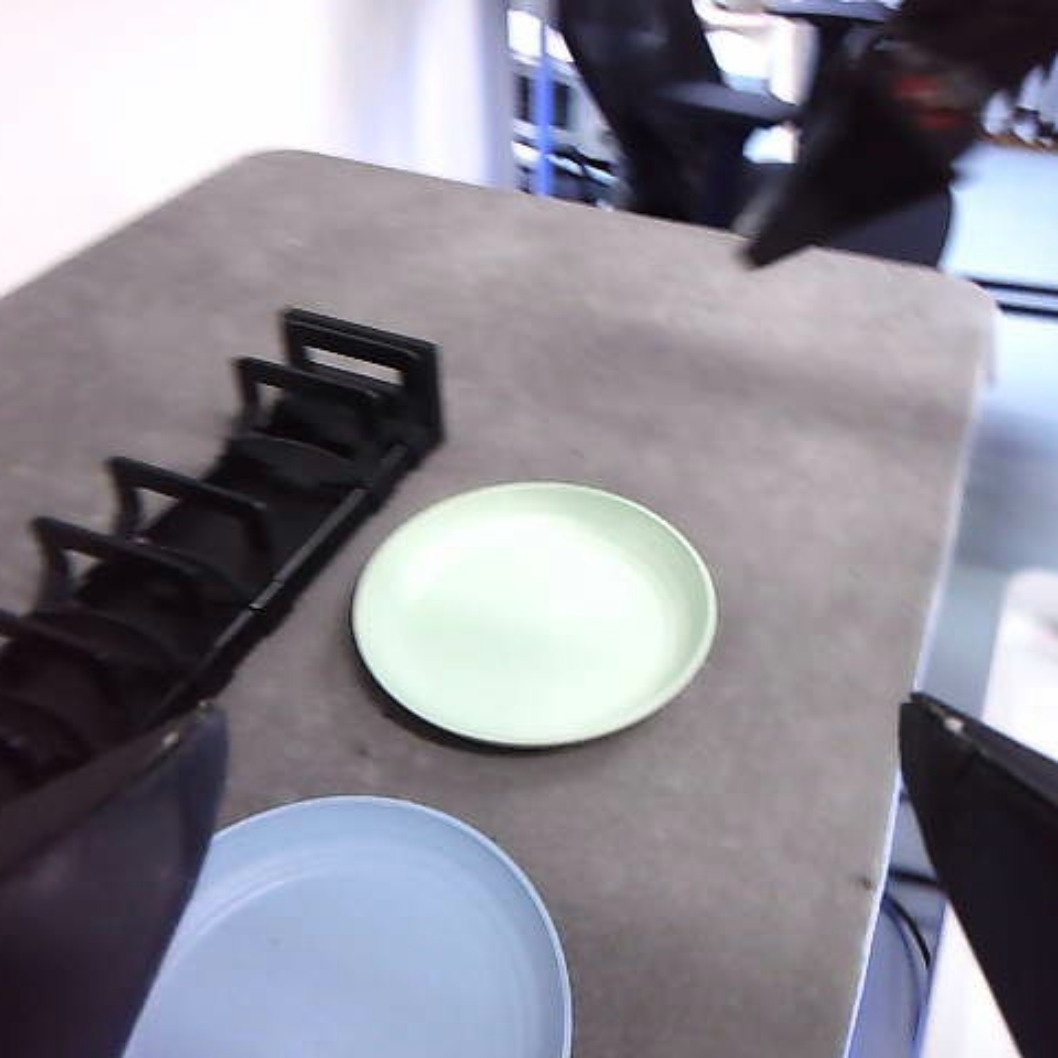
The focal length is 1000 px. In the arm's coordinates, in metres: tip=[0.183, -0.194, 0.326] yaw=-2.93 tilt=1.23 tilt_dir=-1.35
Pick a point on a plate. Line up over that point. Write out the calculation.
Plate: pixel (536, 611)
Going straight down, the gripper lands: below the image
Offset right in the image ≈ -0.025 m
Offset up in the image ≈ 0.328 m
Image right, in the arm's axes = (cos(yaw), sin(yaw)) = (cos(-2.93), sin(-2.93)) = (-0.978, -0.210)
Image up, in the arm's axes = (-sin(yaw), cos(yaw)) = (0.210, -0.978)
Move = offset right × image right + offset up × image up = -0.025 × (-0.978, -0.210) + 0.328 × (0.210, -0.978) = (0.093, -0.316) m
New position = tip + move = (0.183, -0.194) + (0.093, -0.316) = (0.276, -0.510) m
Length of the move = √(0.093² + (-0.316)²) = 0.329 m
Already lined up (within 0.02 m)? 0.329 ≥ 0.02, so no
